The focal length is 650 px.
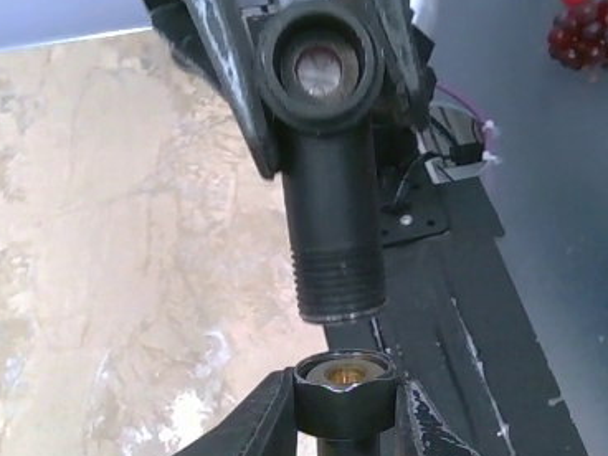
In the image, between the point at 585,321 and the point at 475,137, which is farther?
the point at 475,137

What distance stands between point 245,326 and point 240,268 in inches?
2.11

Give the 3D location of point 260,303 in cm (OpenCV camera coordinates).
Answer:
(-3.3, 5.9, 50.4)

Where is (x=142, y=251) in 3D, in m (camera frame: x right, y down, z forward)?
(-0.129, 0.021, 0.541)

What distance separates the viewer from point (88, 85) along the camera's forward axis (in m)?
0.669

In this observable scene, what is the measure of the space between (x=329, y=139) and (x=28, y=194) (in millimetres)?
521

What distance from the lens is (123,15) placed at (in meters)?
0.753

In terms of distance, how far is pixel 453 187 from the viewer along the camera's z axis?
21.61 inches

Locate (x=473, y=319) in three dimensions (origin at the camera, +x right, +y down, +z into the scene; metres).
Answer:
(0.127, 0.069, 0.471)

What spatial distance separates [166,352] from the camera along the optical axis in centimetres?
48.4

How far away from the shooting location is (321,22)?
0.114 metres

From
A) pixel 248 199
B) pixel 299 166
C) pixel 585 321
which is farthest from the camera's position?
pixel 248 199

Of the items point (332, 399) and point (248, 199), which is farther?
point (248, 199)

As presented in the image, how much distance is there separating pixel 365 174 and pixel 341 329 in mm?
363

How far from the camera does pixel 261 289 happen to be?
511 mm

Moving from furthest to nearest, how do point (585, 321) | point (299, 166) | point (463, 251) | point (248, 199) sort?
point (248, 199) > point (463, 251) > point (585, 321) > point (299, 166)

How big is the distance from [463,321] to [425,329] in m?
0.029

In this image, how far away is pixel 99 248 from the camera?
1.794 ft

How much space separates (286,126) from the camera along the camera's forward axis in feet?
0.413

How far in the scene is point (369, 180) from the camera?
0.132m

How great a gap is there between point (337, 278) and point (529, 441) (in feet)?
1.121

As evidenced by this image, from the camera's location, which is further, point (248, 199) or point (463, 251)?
point (248, 199)

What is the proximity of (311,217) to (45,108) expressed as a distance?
1.927ft
